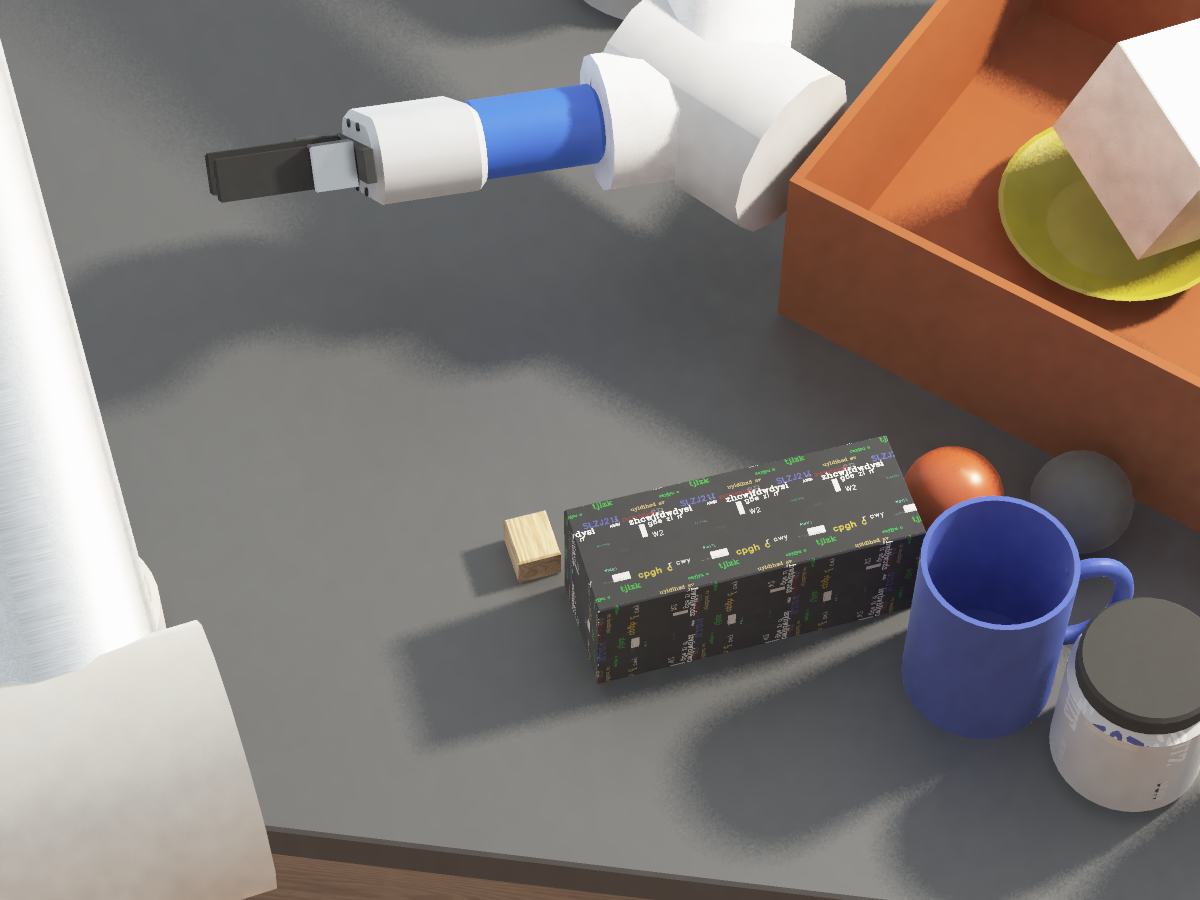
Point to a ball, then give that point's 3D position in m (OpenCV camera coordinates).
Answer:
(1085, 497), at (0.262, 0.026, 1.615)

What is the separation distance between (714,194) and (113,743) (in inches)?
35.63

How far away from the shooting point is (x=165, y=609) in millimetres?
1634

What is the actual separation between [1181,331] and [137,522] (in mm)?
610

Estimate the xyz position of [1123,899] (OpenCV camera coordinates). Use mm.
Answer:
(269, 231, 1538)

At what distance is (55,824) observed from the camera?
80.2 centimetres

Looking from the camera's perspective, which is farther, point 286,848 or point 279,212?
point 279,212

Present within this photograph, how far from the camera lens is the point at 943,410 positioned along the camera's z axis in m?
1.713

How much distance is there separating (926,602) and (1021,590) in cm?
9.7

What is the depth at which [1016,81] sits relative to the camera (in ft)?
6.079

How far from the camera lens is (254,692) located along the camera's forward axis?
1605mm

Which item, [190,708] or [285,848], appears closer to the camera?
[190,708]

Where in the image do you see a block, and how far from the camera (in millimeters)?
(532, 546), 1634 millimeters

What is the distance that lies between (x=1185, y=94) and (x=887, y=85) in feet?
0.548

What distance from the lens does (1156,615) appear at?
1524 millimetres

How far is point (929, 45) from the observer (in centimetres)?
174.1

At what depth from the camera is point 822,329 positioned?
5.704 feet

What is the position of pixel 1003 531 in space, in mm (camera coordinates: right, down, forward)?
(211, 43, 1567)
